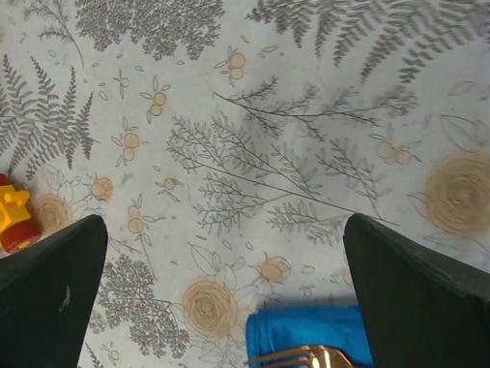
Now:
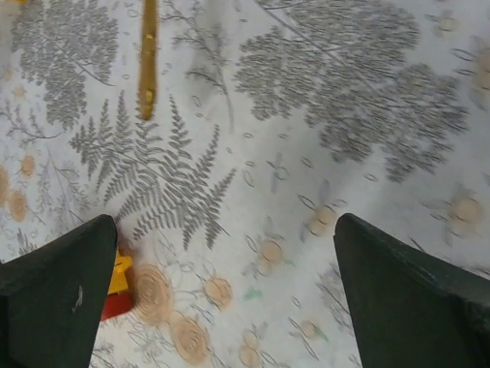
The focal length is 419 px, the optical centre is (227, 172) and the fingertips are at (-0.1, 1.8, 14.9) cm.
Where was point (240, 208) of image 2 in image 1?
[103, 119]
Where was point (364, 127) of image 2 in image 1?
[168, 31]
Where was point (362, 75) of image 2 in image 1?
out of view
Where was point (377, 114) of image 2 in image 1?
[174, 21]
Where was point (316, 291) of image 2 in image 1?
[167, 154]
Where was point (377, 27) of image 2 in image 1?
out of view
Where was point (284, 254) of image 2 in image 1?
[140, 138]
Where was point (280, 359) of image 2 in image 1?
[157, 215]
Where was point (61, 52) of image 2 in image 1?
out of view
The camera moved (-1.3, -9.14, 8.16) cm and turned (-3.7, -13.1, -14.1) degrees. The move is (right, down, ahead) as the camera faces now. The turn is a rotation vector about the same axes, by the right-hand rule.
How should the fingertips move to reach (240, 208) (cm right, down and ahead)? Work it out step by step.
In image 1: (103, 119)
Lens distortion: small
With the camera's turn undone = (103, 119) rotated by (3.7, 13.1, 14.1) degrees = (220, 77)
Parallax in y = 77 - 208 = -131 px
Pixels from centre = 77 - 172 = -95 px
Depth = (focal length * move down - pixels from centre * move ahead) / parallax = (419 * (-9.14) - (-95) * 8.16) / (-131) = (-3829.66 - (-775.2)) / (-131) = -3054.46 / (-131) = 23.3 cm
Right of the camera = (x - centre x) * depth / focal length = (240 - 227) * 23.3 / 419 = 0.7 cm
Down from the camera = (y - centre y) * depth / focal length = (208 - 172) * 23.3 / 419 = 2.0 cm
Offset = (right, down, depth) - fingertips = (0.7, 2.0, 23.3) - (-0.1, 1.8, 14.9) = (0.8, 0.2, 8.4) cm
Between the fingers? no
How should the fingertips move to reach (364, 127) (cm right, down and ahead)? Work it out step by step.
In image 1: (168, 31)
Lens distortion: small
With the camera's turn undone = (168, 31) rotated by (3.7, 13.1, 14.1) degrees = (304, 1)
Parallax in y = 1 - 127 = -126 px
Pixels from centre = 1 - 172 = -171 px
Depth = (focal length * move down - pixels from centre * move ahead) / parallax = (419 * (-9.14) - (-171) * 8.16) / (-126) = (-3829.66 - (-1395.36)) / (-126) = -2434.3 / (-126) = 19.3 cm
Right of the camera = (x - centre x) * depth / focal length = (364 - 227) * 19.3 / 419 = 6.3 cm
Down from the camera = (y - centre y) * depth / focal length = (127 - 172) * 19.3 / 419 = -2.1 cm
Offset = (right, down, depth) - fingertips = (6.3, -2.1, 19.3) - (-0.1, 1.8, 14.9) = (6.4, -3.9, 4.4) cm
Between the fingers? no
